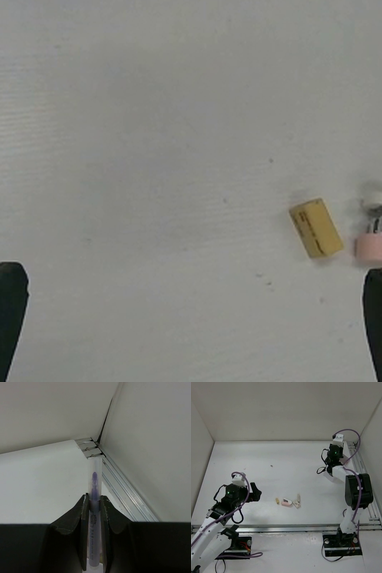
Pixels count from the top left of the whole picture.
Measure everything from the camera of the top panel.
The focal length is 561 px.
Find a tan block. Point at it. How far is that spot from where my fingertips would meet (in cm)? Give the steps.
Where the fingertips would meet: at (190, 277), depth ≈ 14.9 cm
Tan block: at (315, 229), depth ≈ 31.7 cm
Ahead = object depth - fingertip depth = 31.7 - 14.9 = 16.8 cm
Right of the fingertips ≈ 6.5 cm
Down from the fingertips ≈ -0.8 cm
Distance = sqrt(ahead^2 + right^2 + down^2) = sqrt(16.8^2 + 6.5^2 + (-0.8)^2) = 18.0 cm
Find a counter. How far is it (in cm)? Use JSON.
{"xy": [119, 76], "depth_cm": 31.1}
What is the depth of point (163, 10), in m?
0.325
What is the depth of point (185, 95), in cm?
32.2
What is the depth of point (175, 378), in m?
0.298
